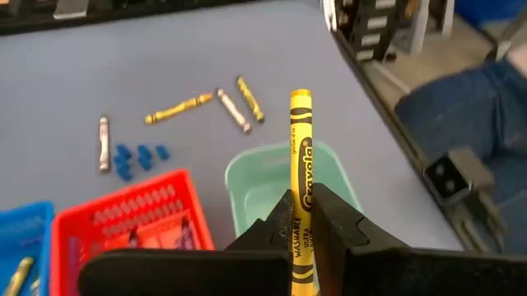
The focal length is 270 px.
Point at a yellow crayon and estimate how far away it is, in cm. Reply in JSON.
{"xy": [163, 114], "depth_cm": 34.0}
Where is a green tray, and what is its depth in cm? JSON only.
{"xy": [257, 173], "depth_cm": 26.7}
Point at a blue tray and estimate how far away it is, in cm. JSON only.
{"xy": [25, 221], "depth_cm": 22.4}
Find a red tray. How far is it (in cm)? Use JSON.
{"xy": [146, 205], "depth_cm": 24.7}
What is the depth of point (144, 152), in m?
0.30
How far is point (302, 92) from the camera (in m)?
0.10
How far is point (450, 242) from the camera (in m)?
0.26
